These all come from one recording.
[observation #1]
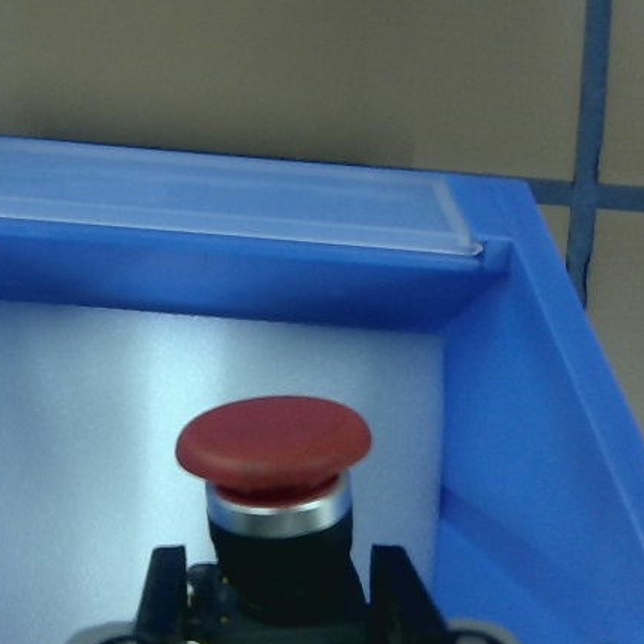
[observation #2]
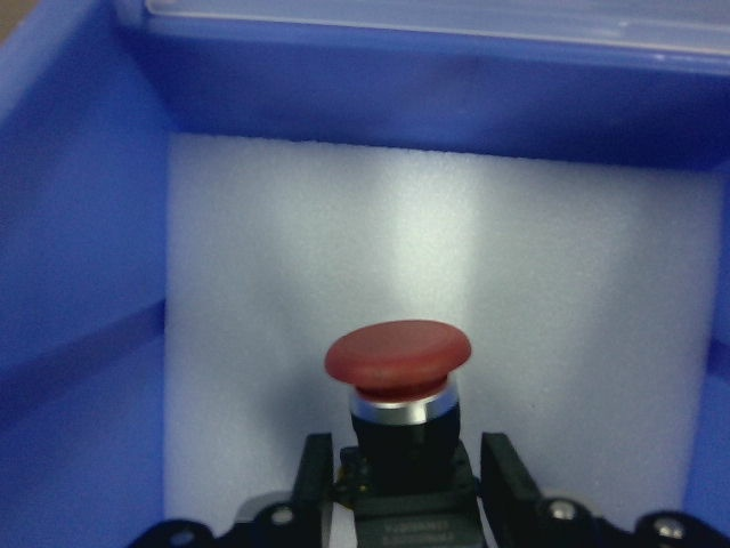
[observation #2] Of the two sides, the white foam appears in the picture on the right.
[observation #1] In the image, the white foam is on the left.
